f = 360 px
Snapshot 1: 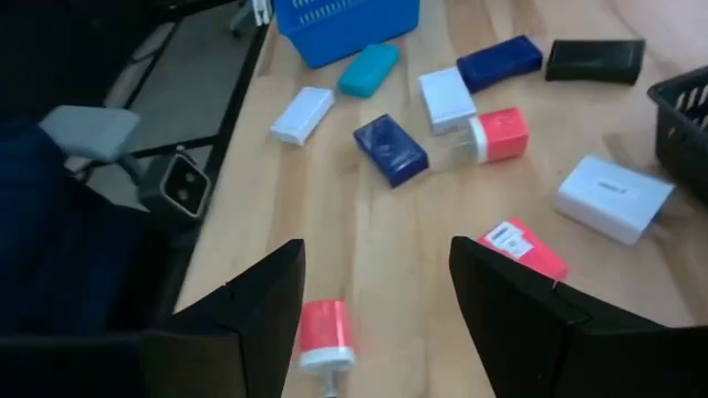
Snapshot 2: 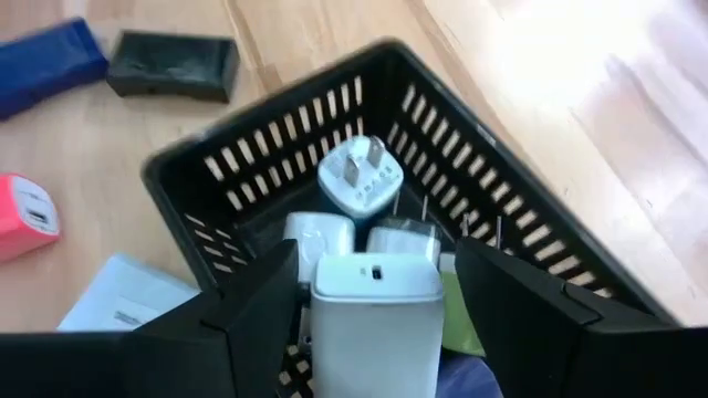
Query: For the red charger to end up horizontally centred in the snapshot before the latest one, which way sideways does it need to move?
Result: Left.
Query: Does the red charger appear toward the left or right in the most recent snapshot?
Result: Left.
